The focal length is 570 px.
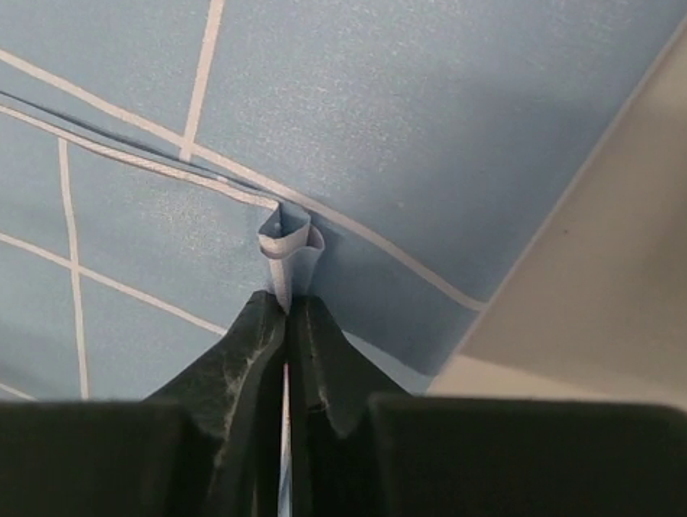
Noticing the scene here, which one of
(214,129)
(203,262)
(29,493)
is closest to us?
(29,493)

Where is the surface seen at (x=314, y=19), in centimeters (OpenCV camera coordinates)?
(-0.6, -5.0, 11.5)

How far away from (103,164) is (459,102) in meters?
0.094

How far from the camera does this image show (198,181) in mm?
144

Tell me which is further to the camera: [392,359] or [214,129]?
[392,359]

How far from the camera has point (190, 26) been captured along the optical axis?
12.4 cm

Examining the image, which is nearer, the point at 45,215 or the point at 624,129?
the point at 624,129

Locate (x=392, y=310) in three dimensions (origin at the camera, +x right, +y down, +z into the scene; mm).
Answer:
(13, 14, 150)

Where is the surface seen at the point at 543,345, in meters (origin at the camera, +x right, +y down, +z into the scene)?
(0.051, 0.022, 0.148)

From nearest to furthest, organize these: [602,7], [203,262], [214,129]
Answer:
1. [602,7]
2. [214,129]
3. [203,262]

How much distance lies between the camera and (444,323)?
0.149 meters

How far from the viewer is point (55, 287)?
0.601 ft

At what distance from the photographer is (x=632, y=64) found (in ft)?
0.349

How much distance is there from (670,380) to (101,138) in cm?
15.6

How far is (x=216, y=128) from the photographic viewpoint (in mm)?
135

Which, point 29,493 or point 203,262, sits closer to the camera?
point 29,493

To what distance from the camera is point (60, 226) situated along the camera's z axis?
6.54 inches

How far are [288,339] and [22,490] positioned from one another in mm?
90

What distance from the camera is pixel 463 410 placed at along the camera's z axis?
3.4cm

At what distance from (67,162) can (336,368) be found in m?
0.106

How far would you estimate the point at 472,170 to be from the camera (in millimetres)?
125

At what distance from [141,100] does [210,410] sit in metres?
0.094
